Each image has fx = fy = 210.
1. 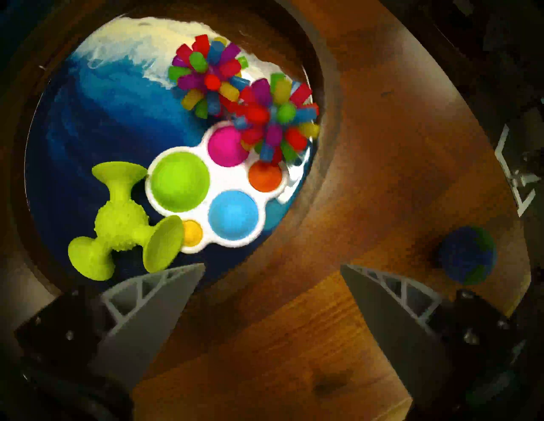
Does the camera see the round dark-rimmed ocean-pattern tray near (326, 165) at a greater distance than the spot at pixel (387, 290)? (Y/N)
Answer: Y
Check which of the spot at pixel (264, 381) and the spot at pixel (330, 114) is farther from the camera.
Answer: spot at pixel (264, 381)
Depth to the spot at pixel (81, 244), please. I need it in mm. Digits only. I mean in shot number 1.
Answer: 161
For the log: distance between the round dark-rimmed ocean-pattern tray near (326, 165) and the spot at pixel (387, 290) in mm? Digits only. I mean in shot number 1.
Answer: 125
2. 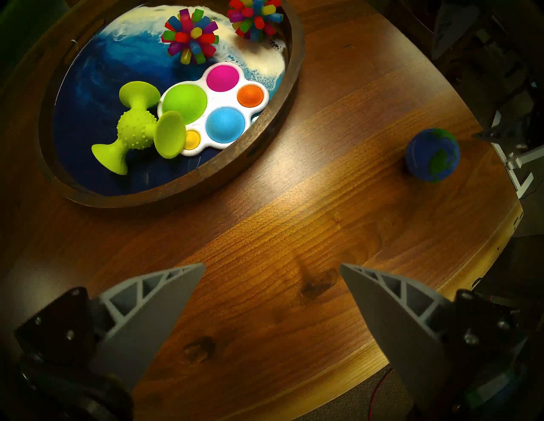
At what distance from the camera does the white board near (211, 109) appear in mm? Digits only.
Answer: 247
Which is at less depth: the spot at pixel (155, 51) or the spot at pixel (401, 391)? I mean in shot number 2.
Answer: spot at pixel (155, 51)
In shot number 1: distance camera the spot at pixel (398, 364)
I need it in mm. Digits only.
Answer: 64
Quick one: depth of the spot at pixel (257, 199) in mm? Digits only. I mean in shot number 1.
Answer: 201
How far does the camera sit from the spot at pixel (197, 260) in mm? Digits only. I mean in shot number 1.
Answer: 200
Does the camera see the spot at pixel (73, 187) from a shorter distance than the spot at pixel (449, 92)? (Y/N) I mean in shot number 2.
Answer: Y
